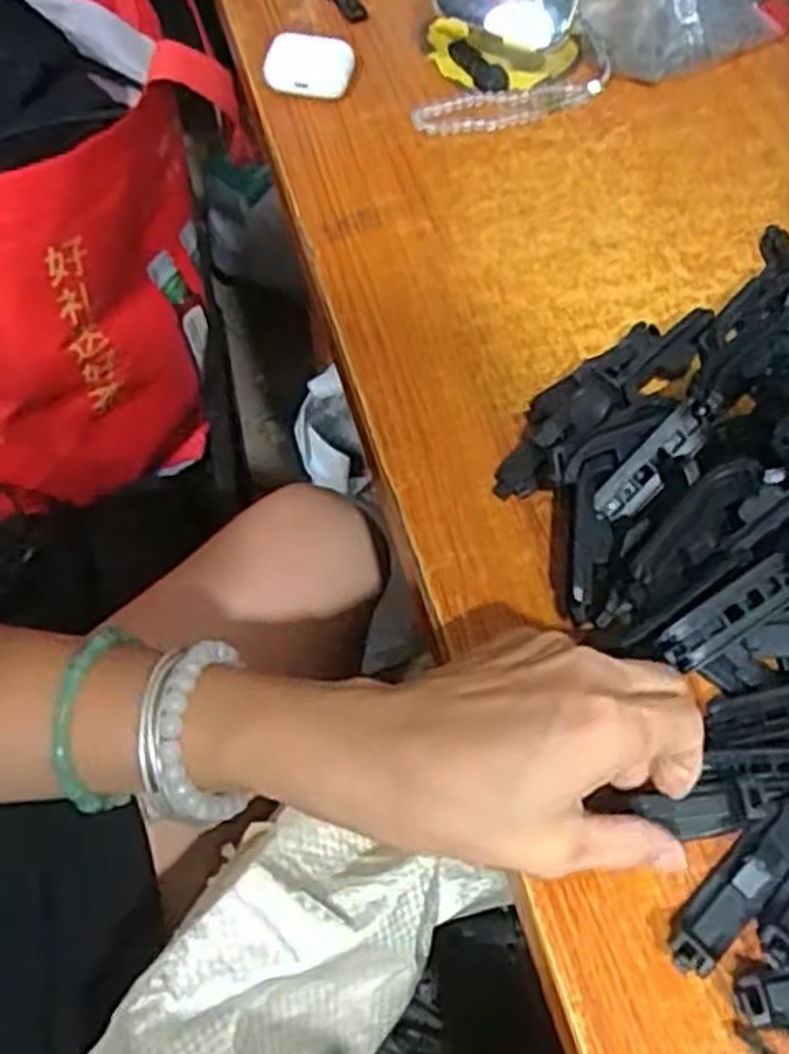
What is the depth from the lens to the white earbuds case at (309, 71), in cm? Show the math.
Edges: (262, 66), (355, 66)
Actual size across the view ≈ 5.3 cm
Size in the image = 355 - 262 = 93 px
Focal length ≈ 930 px
Depth = focal length * actual size / size in the image = 930 * 5.3 / 93 = 53.0 cm
